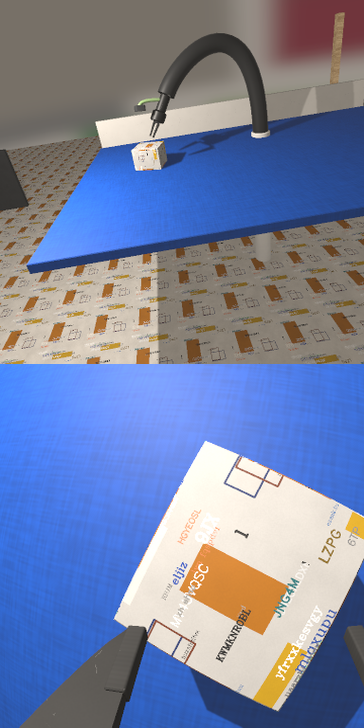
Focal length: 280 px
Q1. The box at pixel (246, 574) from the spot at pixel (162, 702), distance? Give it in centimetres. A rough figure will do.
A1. 17 cm

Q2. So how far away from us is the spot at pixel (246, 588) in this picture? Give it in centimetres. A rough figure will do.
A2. 13 cm

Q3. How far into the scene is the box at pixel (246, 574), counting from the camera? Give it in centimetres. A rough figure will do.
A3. 13 cm

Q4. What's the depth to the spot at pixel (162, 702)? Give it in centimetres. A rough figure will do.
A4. 23 cm

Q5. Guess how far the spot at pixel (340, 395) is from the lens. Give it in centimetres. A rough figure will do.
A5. 21 cm

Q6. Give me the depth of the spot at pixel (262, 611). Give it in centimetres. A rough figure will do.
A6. 13 cm

